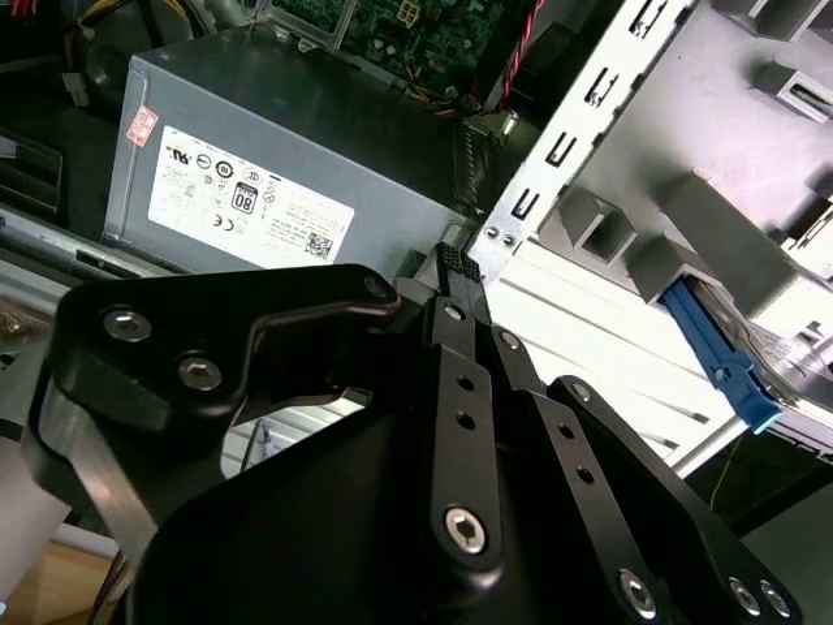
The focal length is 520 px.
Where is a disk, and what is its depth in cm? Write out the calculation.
Pixel: (723, 363)
Endpoints: (703, 367), (732, 346)
Size in pixels = √((732 - 703)² + (367 - 346)²) = 36 px
True size ≈ 1.9 cm
Depth = focal length · true size / size in pixels = 520 · 1.9 / 36 = 27.4 cm
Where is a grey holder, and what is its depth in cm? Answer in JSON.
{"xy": [678, 220], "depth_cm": 32.9}
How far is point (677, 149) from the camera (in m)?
0.33
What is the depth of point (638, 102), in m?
0.32
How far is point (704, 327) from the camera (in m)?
0.30
